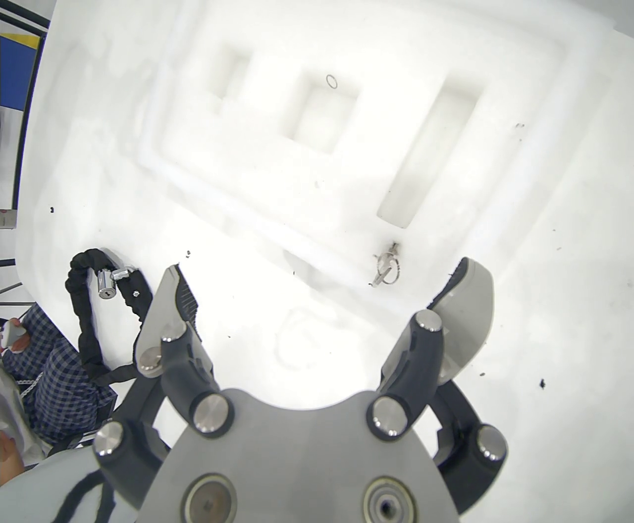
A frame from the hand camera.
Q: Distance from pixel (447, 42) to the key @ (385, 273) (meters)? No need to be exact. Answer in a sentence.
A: The segment joining the key @ (385, 273) and pixel (447, 42) has a length of 0.15 m.
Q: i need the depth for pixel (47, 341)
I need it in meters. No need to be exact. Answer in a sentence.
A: Along the camera's viewing axis, pixel (47, 341) is 0.57 m out.
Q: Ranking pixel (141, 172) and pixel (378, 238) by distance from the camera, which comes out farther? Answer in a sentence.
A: Ranking pixel (141, 172) and pixel (378, 238) by depth, the farther comes out as pixel (141, 172).
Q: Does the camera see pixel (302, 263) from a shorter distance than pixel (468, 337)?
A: no
